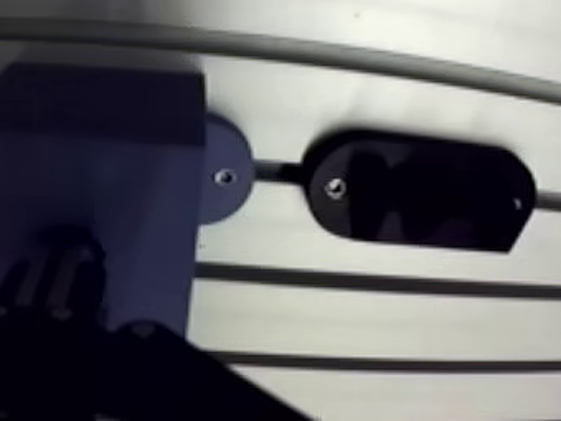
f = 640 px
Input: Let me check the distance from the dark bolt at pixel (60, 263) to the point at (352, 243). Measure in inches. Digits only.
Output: 5.7
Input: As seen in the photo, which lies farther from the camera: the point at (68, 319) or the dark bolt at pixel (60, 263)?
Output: dark bolt at pixel (60, 263)
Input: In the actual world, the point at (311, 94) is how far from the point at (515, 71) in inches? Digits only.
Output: 3.4
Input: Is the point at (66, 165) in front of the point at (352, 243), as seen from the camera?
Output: yes
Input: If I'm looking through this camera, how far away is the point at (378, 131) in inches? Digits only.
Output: 9.8
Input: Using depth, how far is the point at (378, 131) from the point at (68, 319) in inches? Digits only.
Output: 6.2
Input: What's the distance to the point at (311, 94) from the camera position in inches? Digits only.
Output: 9.4
